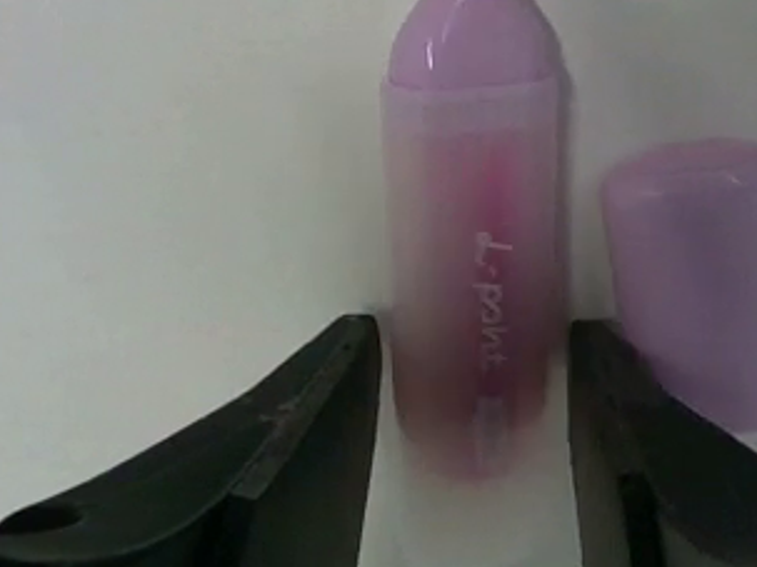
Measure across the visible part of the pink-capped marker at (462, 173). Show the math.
True size ≈ 2.4 cm
Edges: (388, 173), (558, 173)
Size in the image = 558 − 388 = 170 px
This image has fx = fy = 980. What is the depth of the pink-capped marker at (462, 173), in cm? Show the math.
Distance = focal length × true size / size in the image = 980 × 2.4 / 170 = 13.8 cm
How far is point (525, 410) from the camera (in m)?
0.149
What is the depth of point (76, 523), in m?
0.073
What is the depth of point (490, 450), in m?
0.152
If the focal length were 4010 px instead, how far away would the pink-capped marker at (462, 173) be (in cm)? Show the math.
Distance = focal length × true size / size in the image = 4010 × 2.4 / 170 = 56.6 cm
